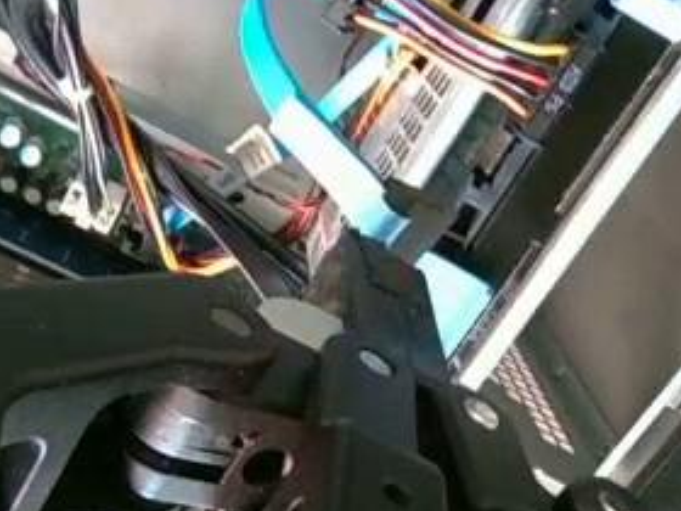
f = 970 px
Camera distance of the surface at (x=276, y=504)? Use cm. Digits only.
10
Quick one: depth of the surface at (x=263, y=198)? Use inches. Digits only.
13
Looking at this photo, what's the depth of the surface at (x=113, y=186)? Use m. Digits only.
0.34
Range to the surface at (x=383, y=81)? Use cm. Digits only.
29
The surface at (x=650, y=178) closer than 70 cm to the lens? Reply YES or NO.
YES
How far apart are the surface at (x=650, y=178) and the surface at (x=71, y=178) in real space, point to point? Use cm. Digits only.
20
